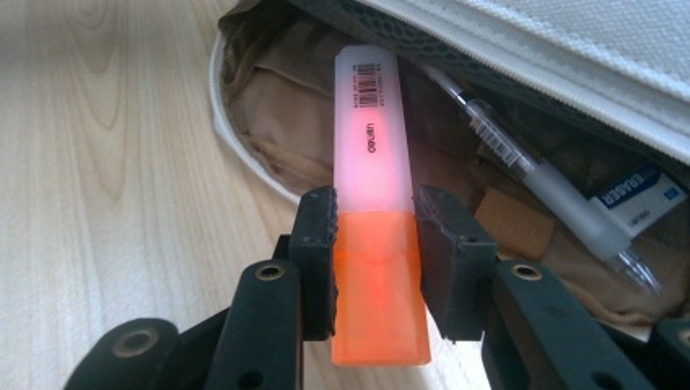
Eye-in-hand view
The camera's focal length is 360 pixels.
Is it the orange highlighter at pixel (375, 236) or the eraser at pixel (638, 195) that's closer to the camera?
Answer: The orange highlighter is nearer the lens.
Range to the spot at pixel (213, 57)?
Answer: The depth is 15.2 cm.
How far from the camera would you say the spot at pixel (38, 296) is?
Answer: It's 13.2 cm away.
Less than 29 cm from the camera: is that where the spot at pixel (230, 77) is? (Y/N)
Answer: Y
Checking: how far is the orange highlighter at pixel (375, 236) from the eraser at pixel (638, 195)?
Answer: Looks like 11.1 cm.
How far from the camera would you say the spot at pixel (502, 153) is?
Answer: 14.2 cm.
